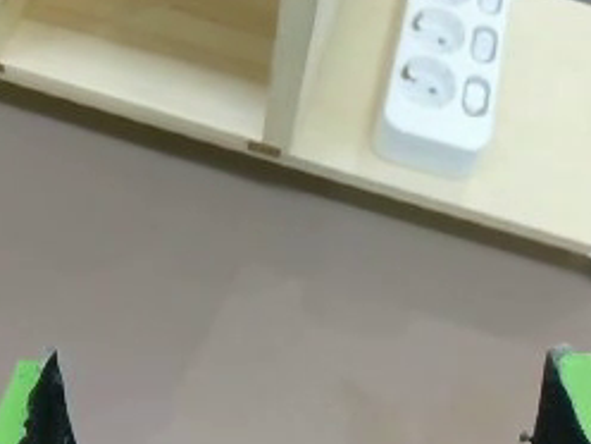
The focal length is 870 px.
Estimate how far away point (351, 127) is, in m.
0.562
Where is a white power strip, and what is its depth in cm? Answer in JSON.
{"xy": [437, 122], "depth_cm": 52.0}
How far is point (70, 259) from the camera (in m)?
0.553
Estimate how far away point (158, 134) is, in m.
0.600
